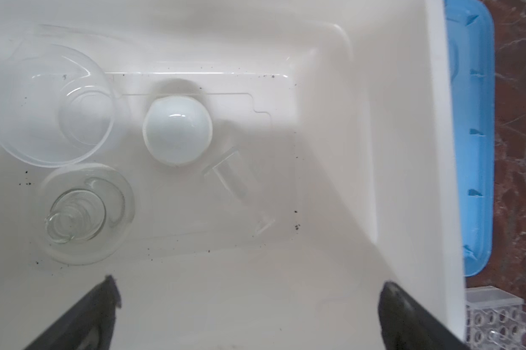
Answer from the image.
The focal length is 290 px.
In this photo, the way the white domed dish near [178, 131] must go, left or right, to reach the white tub near [408, 104] is right.
In distance from the camera, the white domed dish near [178, 131] compared with the white tub near [408, 104] is farther.
